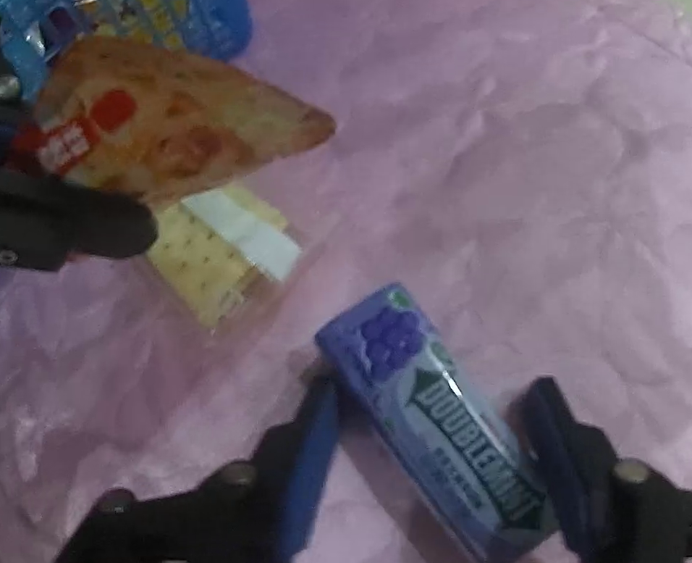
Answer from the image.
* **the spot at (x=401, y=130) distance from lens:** 158 millimeters
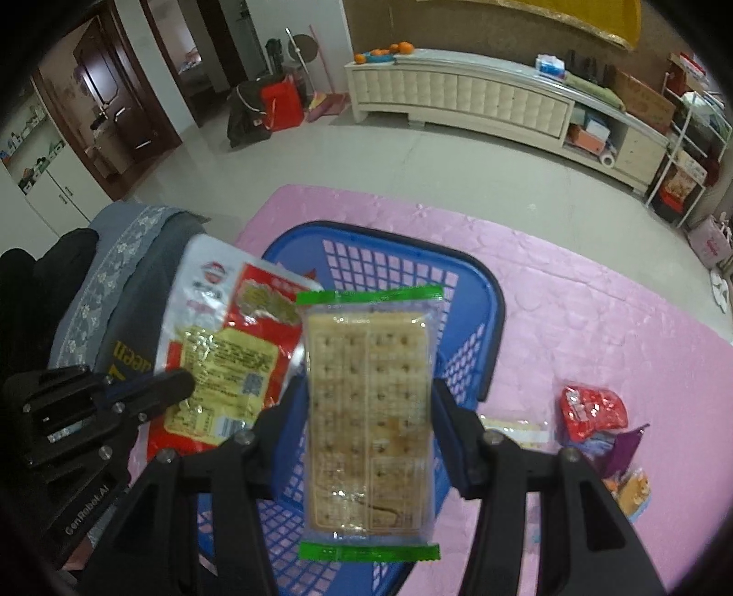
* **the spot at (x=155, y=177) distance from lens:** 1620 millimeters
